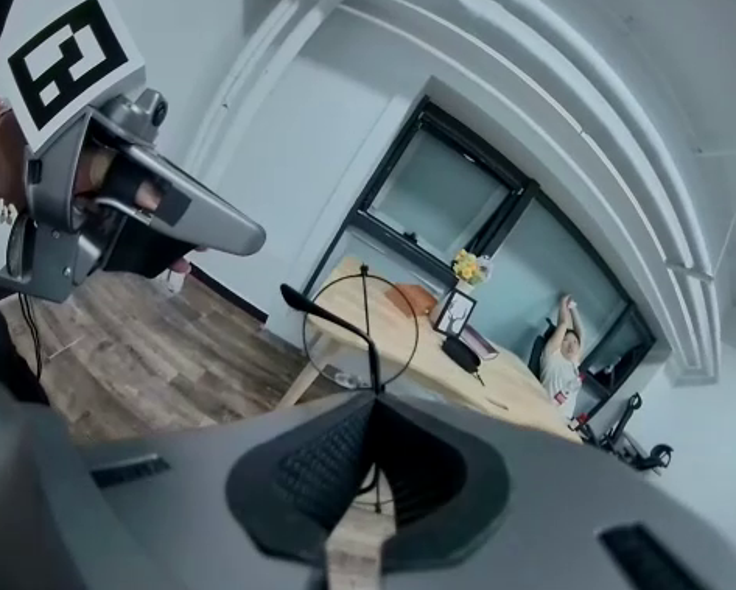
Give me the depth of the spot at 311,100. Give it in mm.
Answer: about 987mm
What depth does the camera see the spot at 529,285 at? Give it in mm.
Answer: about 1636mm
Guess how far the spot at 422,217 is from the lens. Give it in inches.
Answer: about 63.0in
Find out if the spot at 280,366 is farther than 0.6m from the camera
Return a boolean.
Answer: true
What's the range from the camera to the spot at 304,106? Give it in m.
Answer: about 0.998m
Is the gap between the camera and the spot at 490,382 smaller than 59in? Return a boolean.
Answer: true
